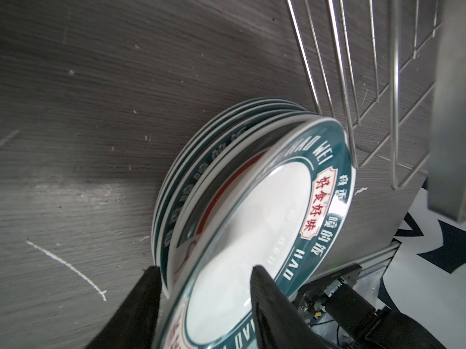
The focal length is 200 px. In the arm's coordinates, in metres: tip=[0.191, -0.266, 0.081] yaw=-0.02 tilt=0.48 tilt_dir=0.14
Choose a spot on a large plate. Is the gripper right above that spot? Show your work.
Large plate: at (314, 138)
Spot straight below the gripper: (160, 202)
Gap right in the image ~ 0.088 m
Gap up in the image ~ 0.052 m
Image right, in the arm's axes = (cos(yaw), sin(yaw)) = (cos(-0.02), sin(-0.02)) = (1.000, -0.020)
Image up, in the arm's axes = (-sin(yaw), cos(yaw)) = (0.020, 1.000)
Move = gap right * image right + gap up * image up = 0.088 * (1.000, -0.020) + 0.052 * (0.020, 1.000) = (0.089, 0.050) m
New position = tip + move = (0.191, -0.266) + (0.089, 0.050) = (0.280, -0.216) m
Length of the move = sqrt(0.089**2 + 0.050**2) = 0.102 m
Lined up (within 0.02 m)? 0.102 >= 0.02, so no
